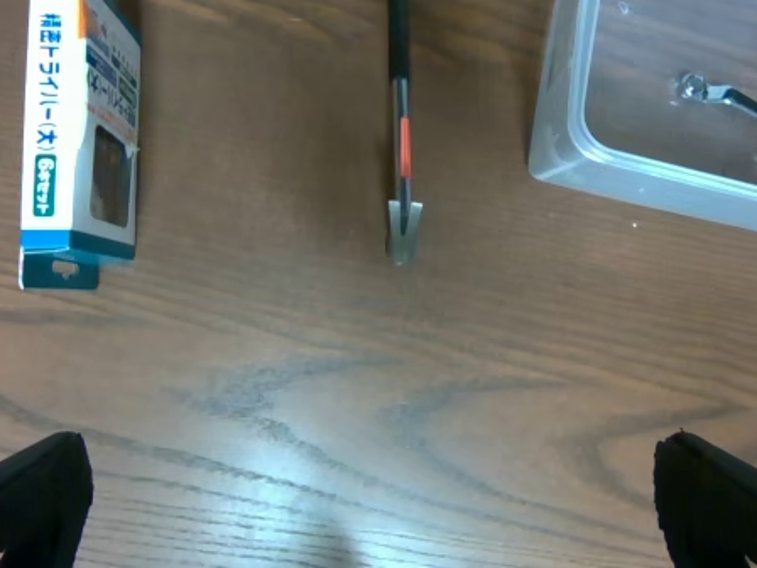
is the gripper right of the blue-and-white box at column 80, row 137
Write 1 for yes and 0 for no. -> 1
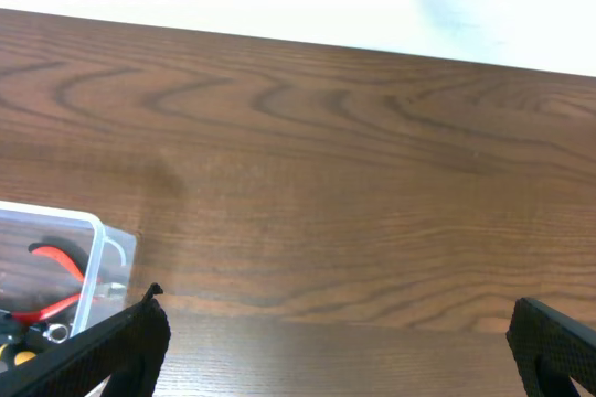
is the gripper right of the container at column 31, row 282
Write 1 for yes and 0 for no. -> 1
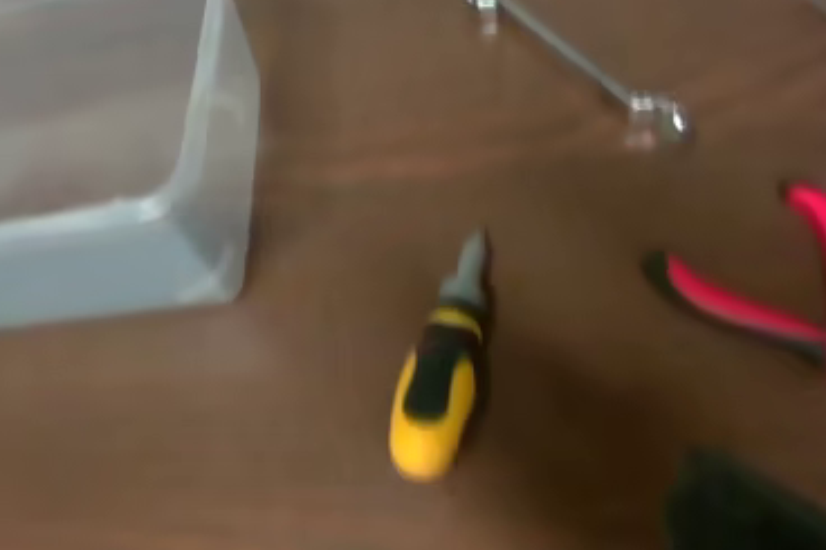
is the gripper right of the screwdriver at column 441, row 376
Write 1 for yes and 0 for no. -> 0
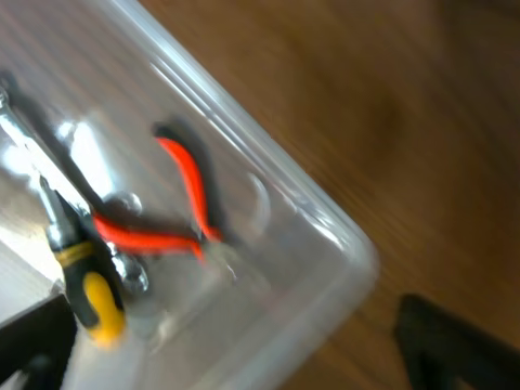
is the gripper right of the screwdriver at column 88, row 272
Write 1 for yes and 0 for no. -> 1
